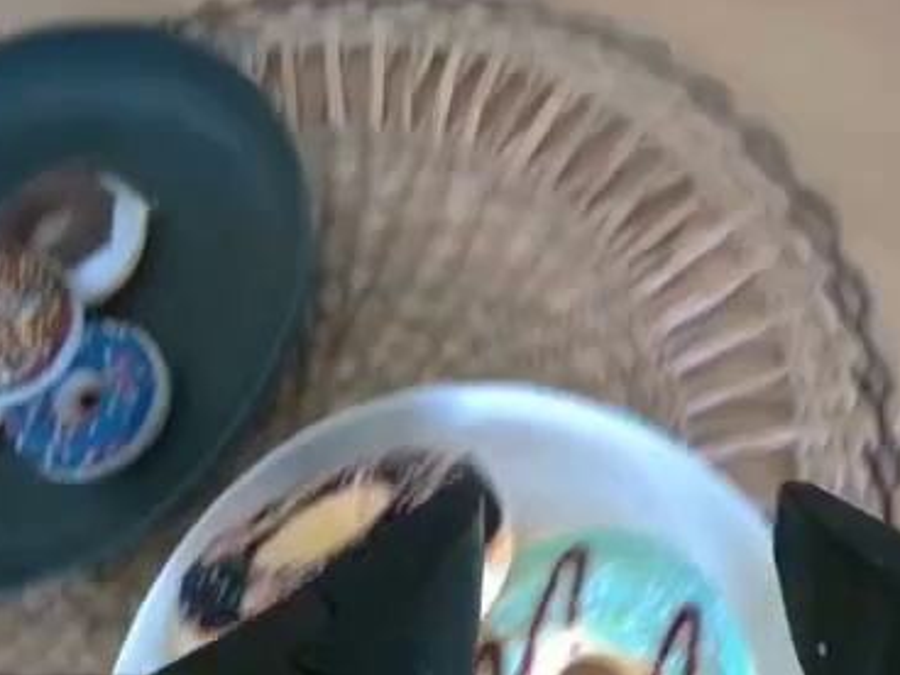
In which lateral direction, left or right, does the dark plate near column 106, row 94 sit relative to the gripper? Reply in plain English. Answer: That's left.
Is the dark plate still farther away than 400 mm along the line the tool tip is pointing? Return a boolean. Answer: False
I want to point straight at the dark plate. In my camera view, up or down? Reply in plain English. Answer: Shift up.
